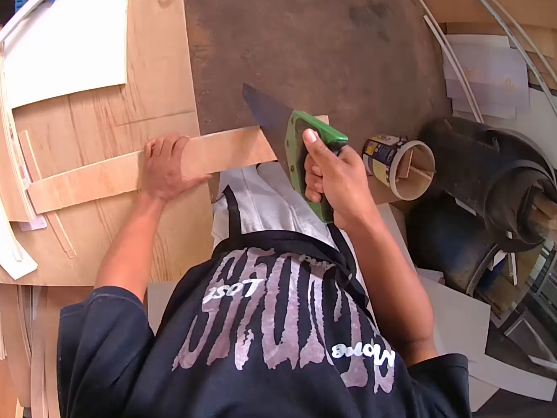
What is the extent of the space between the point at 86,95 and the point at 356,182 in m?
0.552

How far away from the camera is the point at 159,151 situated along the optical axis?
0.454 m

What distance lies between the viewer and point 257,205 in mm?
602

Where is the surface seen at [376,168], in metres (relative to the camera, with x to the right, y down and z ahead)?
(0.553, -0.215, 1.356)

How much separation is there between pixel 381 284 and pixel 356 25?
141.5cm

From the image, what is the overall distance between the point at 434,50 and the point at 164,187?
1896mm

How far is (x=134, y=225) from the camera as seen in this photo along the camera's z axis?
1.268 feet

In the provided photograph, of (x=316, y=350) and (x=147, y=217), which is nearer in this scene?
(x=316, y=350)

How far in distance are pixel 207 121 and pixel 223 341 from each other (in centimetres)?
119.5

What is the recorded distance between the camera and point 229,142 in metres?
0.528

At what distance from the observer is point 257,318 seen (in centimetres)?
23.6

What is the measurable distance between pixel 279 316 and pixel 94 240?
56.3 centimetres

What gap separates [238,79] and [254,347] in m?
1.212

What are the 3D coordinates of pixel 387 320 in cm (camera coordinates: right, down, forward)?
(16.4, 16.3, 33.0)

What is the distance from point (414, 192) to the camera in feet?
4.131

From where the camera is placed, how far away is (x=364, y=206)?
29.7 cm

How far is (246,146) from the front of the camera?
54.3 centimetres

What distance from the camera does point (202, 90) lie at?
119.7 centimetres

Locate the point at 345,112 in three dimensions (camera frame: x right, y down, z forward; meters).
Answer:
(0.383, -0.522, 1.322)
